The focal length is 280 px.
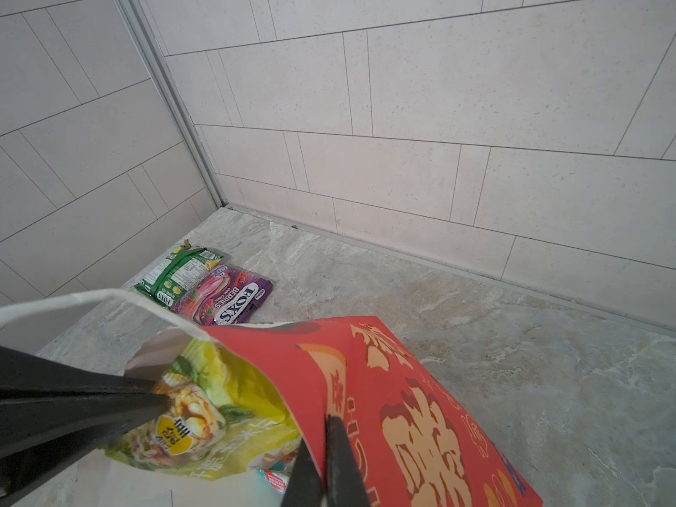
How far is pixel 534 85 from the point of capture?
0.343 meters

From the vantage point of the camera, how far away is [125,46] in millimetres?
603

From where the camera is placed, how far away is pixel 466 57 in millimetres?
361

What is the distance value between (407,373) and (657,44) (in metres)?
0.363

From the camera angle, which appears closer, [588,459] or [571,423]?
[588,459]

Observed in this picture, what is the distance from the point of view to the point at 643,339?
1.263 ft

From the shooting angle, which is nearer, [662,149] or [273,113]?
[662,149]

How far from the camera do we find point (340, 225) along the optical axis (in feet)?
2.152

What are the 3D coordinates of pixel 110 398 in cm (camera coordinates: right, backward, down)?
(-11.6, -13.5, 6.9)

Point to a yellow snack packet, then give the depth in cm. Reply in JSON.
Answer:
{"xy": [205, 408], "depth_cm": 14.0}

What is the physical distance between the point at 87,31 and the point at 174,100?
0.171m

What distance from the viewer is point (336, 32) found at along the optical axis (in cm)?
42.4

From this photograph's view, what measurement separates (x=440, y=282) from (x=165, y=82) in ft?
2.401

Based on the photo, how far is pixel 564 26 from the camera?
0.307 metres

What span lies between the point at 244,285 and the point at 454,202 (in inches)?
15.69

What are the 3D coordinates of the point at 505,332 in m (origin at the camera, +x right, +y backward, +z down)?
(0.242, -0.418, 0.109)

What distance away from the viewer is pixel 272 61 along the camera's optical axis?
504 millimetres

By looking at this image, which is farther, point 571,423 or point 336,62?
point 336,62
